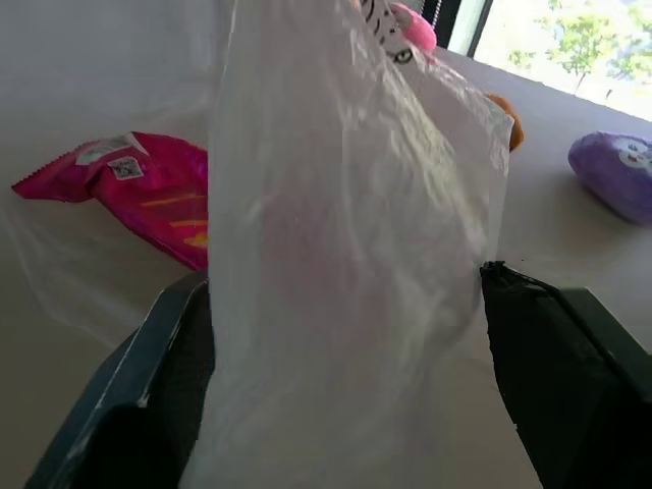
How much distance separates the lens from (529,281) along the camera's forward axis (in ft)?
0.260

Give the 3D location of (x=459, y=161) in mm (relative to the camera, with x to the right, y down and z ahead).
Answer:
(40, -24, 114)

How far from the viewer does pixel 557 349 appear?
6.7 cm

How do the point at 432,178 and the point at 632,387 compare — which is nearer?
the point at 632,387

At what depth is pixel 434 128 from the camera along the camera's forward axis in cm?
10.6

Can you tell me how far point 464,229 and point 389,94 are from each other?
3.8cm

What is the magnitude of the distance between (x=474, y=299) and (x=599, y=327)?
0.029m

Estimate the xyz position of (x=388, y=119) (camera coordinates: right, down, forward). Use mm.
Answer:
(17, -31, 98)

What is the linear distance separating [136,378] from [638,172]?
0.382 metres

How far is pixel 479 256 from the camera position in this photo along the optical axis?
97mm

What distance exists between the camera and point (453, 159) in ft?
0.360

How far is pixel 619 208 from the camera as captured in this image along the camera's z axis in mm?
320

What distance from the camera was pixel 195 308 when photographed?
71 millimetres

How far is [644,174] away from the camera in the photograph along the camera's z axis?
30.9 cm

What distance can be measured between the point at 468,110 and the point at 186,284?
10.2cm

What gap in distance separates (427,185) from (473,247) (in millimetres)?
19

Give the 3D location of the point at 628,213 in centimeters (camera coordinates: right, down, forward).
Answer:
(24.5, -2.5, 31.7)

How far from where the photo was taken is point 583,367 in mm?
62

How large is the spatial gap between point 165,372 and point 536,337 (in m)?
0.064
